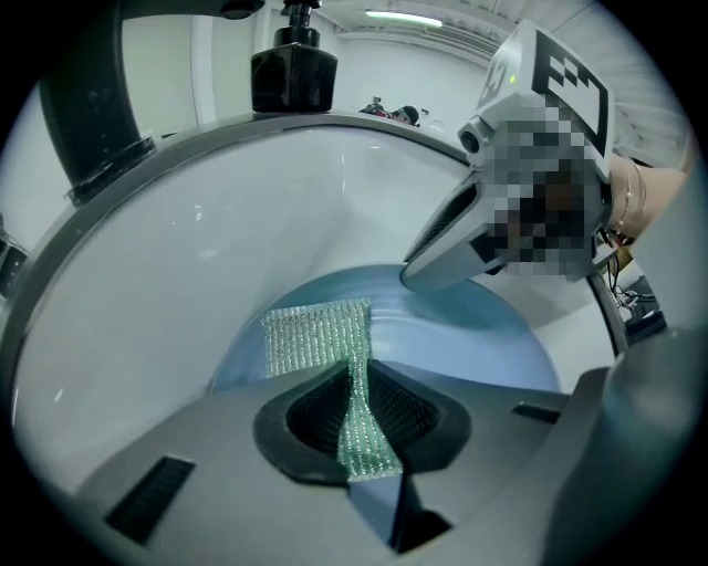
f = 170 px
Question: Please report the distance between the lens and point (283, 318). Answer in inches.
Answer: Roughly 4.6in.

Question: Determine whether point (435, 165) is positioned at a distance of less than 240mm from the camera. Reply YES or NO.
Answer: YES

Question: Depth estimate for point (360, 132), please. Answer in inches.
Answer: Looks like 5.7in.

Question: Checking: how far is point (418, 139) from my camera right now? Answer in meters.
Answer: It's roughly 0.143m from the lens.

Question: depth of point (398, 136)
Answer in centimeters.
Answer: The depth is 15.0cm.

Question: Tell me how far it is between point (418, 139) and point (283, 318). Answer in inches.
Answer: Best guess: 8.7in.

